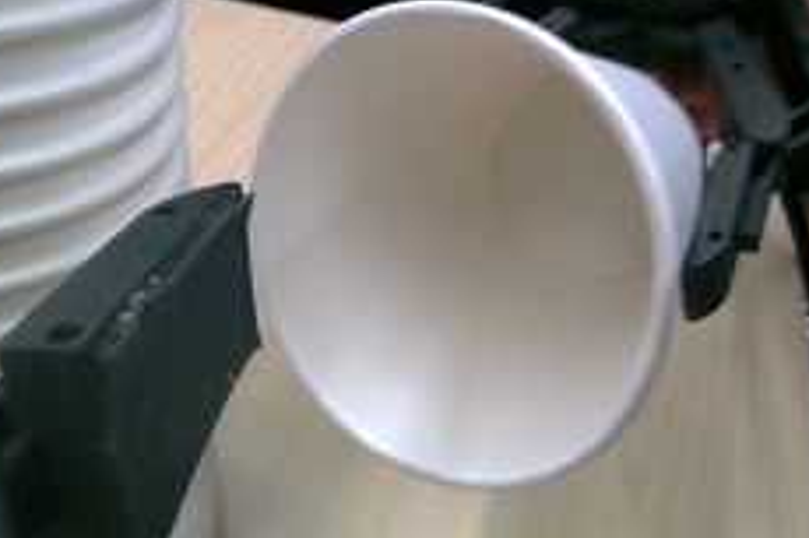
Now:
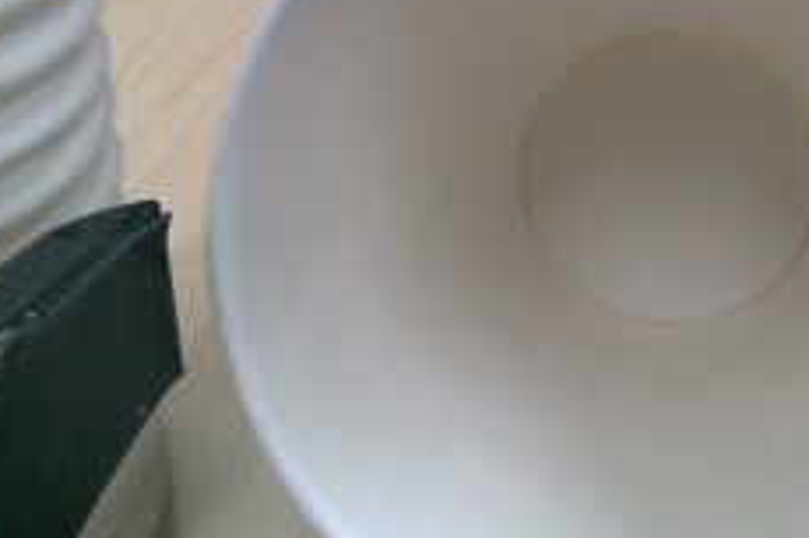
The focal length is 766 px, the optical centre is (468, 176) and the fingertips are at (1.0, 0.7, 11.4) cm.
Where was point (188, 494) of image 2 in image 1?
[236, 519]
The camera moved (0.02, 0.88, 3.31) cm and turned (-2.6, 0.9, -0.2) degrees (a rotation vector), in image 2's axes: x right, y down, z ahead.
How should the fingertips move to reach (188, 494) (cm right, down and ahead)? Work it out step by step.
In image 1: (236, 519)
Lens distortion: small
With the camera's turn undone = (236, 519) rotated by (2.6, -0.9, 0.2) degrees = (226, 479)
Shift in x = 226 - 188 = 38 px
Pixels from centre = 226 - 468 = -242 px
Depth = (focal length * move right - pixels from centre * move ahead) / shift = (766 * 0.02 - (-242) * 3.31) / 38 = (15.32 - (-801.02)) / 38 = 816.34 / 38 = 21.5 cm
Right of the camera = (x - centre x) * depth / focal length = (188 - 468) * 21.5 / 766 = -7.9 cm
Down from the camera = (y - centre y) * depth / focal length = (494 - 176) * 21.5 / 766 = 8.9 cm
Offset = (right, down, depth) - fingertips = (-7.9, 8.9, 21.5) - (1.0, 0.7, 11.4) = (-8.9, 8.2, 10.1) cm
Between the fingers? no
